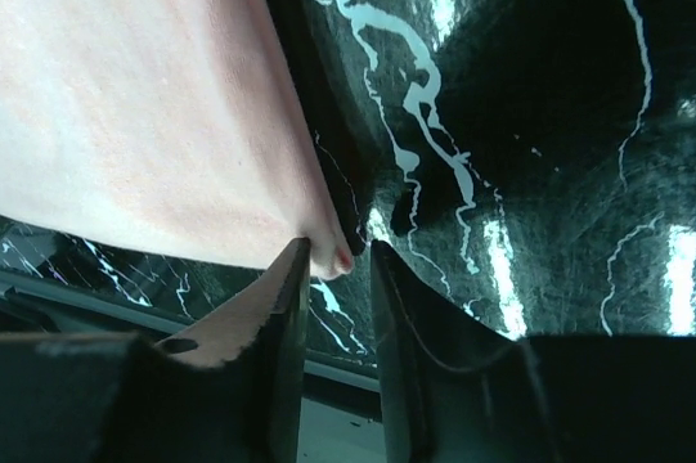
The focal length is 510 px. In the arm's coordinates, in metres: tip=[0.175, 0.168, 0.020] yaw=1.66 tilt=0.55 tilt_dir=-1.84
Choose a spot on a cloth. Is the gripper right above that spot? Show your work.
Cloth: at (115, 106)
Spot straight below the gripper: (338, 251)
Error right in the picture ~ -0.076 m
Error up in the picture ~ 0.031 m
Picture right, in the arm's axes = (cos(yaw), sin(yaw)) = (cos(1.66), sin(1.66)) = (-0.089, 0.996)
Picture up, in the arm's axes = (-sin(yaw), cos(yaw)) = (-0.996, -0.089)
Move = error right * picture right + error up * picture up = -0.076 * (-0.089, 0.996) + 0.031 * (-0.996, -0.089) = (-0.024, -0.078) m
New position = tip + move = (0.175, 0.168) + (-0.024, -0.078) = (0.151, 0.090) m
Length of the move = sqrt((-0.024)**2 + (-0.078)**2) = 0.082 m
Lined up (within 0.02 m)? 0.082 >= 0.02, so no
